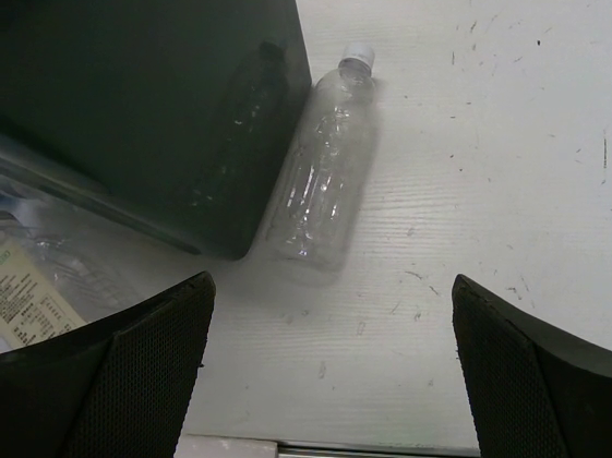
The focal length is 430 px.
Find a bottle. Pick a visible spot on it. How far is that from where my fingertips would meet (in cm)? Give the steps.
Where the fingertips would meet: at (331, 284), depth ≈ 14.9 cm
Bottle: at (331, 156), depth ≈ 41.9 cm
Ahead = object depth - fingertip depth = 41.9 - 14.9 = 27.0 cm
Right of the fingertips ≈ -1.2 cm
Down from the fingertips ≈ -9.5 cm
Distance = sqrt(ahead^2 + right^2 + down^2) = sqrt(27.0^2 + (-1.2)^2 + (-9.5)^2) = 28.6 cm
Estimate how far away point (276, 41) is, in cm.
31.7
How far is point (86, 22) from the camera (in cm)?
16.0
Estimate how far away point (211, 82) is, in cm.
25.4
